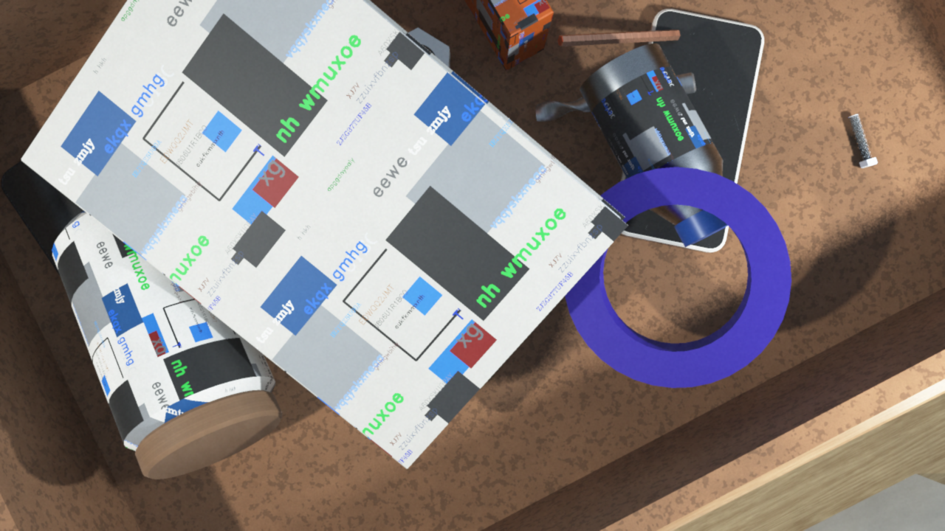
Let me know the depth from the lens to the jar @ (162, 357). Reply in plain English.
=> The range from the camera to the jar @ (162, 357) is 44.1 cm.
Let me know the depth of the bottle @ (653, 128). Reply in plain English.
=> The range from the camera to the bottle @ (653, 128) is 47.8 cm.
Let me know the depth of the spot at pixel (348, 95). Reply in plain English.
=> The range from the camera to the spot at pixel (348, 95) is 41.9 cm.
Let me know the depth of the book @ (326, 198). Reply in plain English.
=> The range from the camera to the book @ (326, 198) is 43.2 cm.
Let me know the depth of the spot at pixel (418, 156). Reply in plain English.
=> The range from the camera to the spot at pixel (418, 156) is 42.3 cm.
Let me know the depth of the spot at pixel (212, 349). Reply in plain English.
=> The range from the camera to the spot at pixel (212, 349) is 45.0 cm.
